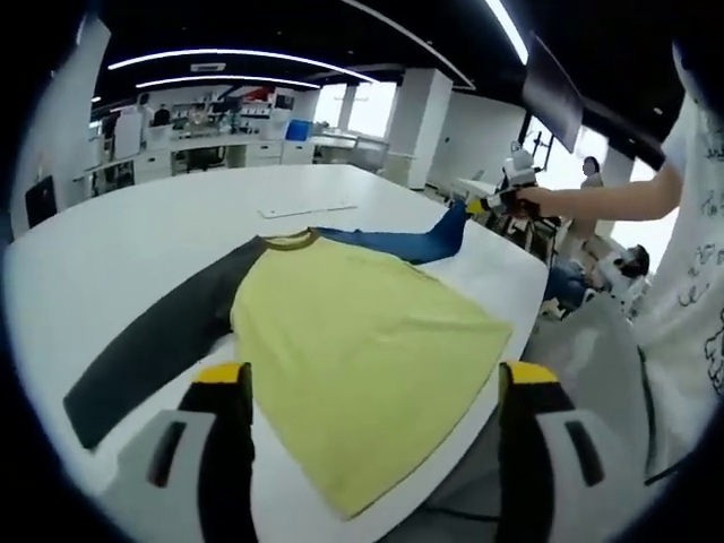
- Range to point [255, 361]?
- I'd say 0.226 m.
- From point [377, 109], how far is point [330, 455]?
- roughly 6.575 m
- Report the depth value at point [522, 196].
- It's about 0.414 m away.
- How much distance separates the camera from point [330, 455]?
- That's 0.163 m.
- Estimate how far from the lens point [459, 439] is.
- Roughly 0.195 m.
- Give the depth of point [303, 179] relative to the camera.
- Roughly 0.874 m.
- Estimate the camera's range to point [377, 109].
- Somewhere near 5.216 m.
